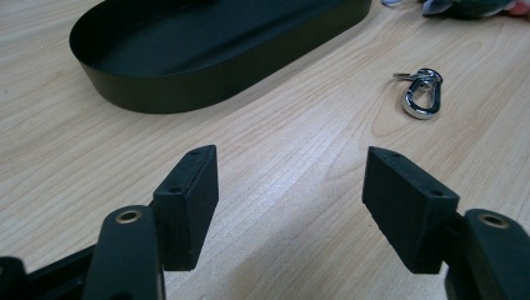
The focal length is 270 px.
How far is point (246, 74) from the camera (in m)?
0.194
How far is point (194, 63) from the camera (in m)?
0.221
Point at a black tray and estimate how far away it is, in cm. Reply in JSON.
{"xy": [170, 54], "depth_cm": 23.1}
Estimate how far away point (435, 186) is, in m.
0.070
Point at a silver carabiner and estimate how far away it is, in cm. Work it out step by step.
Pixel: (428, 79)
Edge pixels: (403, 98), (440, 90)
Size in pixels = sqrt((440 - 403)**2 + (98 - 90)**2) = 38 px
True size ~ 2.6 cm
Depth = focal length * true size / size in pixels = 270 * 2.6 / 38 = 18.5 cm
